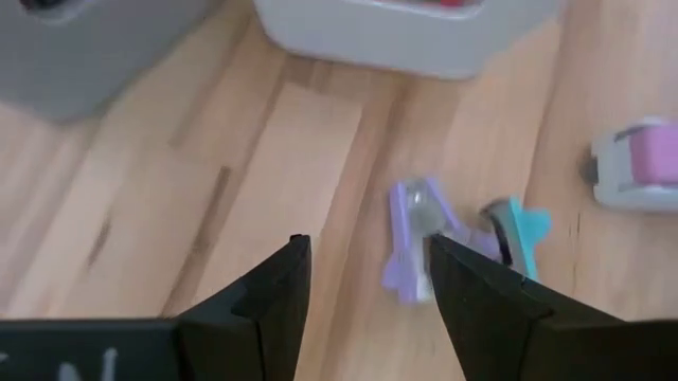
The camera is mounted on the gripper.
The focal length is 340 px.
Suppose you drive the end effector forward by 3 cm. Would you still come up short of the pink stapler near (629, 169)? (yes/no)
yes
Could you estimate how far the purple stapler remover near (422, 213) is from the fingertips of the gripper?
Around 5.5 cm to the purple stapler remover near (422, 213).
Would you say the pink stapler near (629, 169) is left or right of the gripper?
For the pink stapler near (629, 169), it's right.
